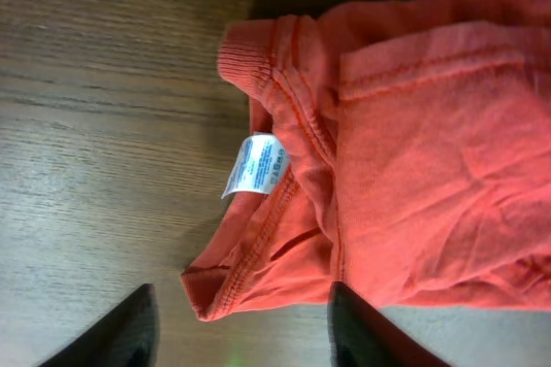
Prompt: The orange-red fabric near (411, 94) sits on which side of the fingers, left or right?
Response: right

Prompt: Would moving the gripper 0.1m in its pointing direction leave it still before the white label? (yes/no)
Response: No

Prompt: If the hand keeps moving straight where it points, how far until the fingertips are level with the orange-red fabric (m)? No need to be exact. Digits only.
Response: 0.04

